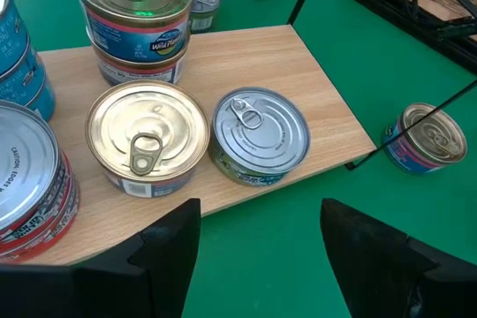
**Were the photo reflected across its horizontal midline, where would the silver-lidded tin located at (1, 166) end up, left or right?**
left

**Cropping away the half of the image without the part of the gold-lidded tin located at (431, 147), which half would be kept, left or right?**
right

